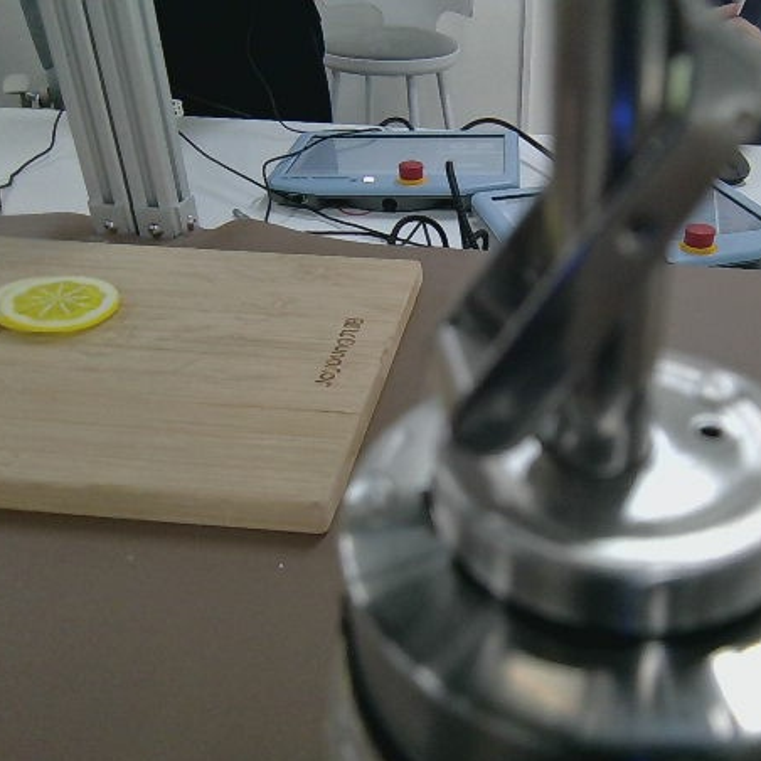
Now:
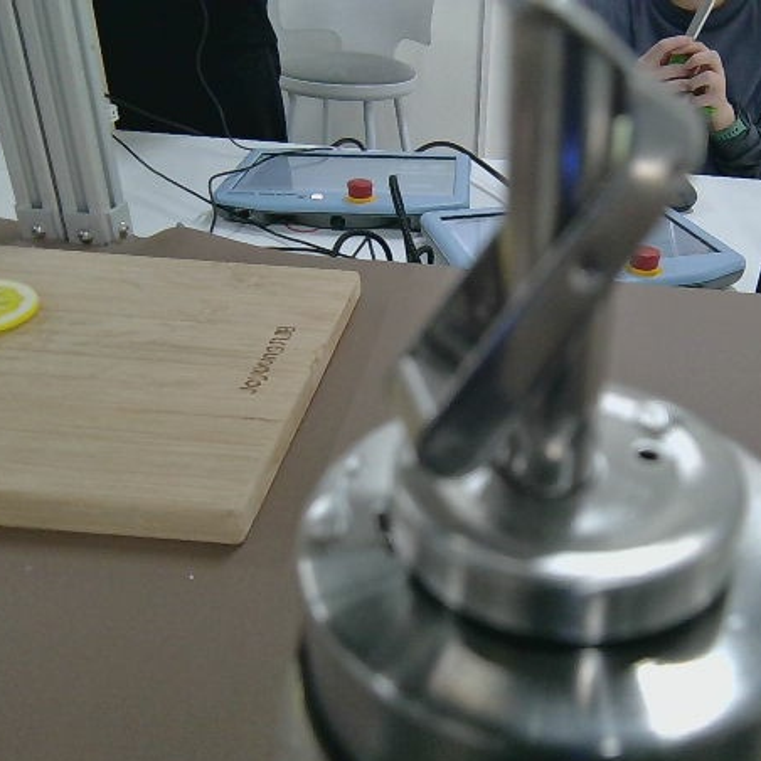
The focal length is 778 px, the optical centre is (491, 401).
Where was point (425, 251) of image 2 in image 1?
[480, 236]
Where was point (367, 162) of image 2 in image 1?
[416, 142]
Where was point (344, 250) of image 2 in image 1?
[400, 234]
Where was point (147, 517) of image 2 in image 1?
[237, 509]
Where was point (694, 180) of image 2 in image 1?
[746, 152]
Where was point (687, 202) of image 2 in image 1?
[740, 175]
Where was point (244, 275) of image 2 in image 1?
[310, 266]
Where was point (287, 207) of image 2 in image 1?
[340, 191]
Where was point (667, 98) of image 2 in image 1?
moved
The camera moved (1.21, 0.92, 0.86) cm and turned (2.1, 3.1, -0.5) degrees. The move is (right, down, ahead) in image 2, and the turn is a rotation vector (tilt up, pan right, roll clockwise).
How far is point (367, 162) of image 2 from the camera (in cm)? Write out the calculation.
In image 1: (416, 142)
Lens distortion: small
Corrected for the turn = (416, 142) rotated by (-2.1, -3.1, 0.5) degrees = (376, 171)
Disparity in x = 376 - 367 = 9 px, too small to triangulate
Depth ≈ 103.6 cm
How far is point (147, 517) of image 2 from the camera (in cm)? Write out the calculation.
In image 1: (237, 509)
Lens distortion: small
Corrected for the turn = (237, 509) rotated by (-2.1, -3.1, 0.5) degrees = (187, 538)
Disparity in x = 187 - 147 = 40 px
Pixels from centre = 187 - 491 = -304 px
Depth = (focal length × move right - pixels from centre × move ahead) / disparity = (778 × 1.21 - (-304) × 0.86) / 40 = (941.38 - (-261.44)) / 40 = 1202.82 / 40 = 30.1 cm
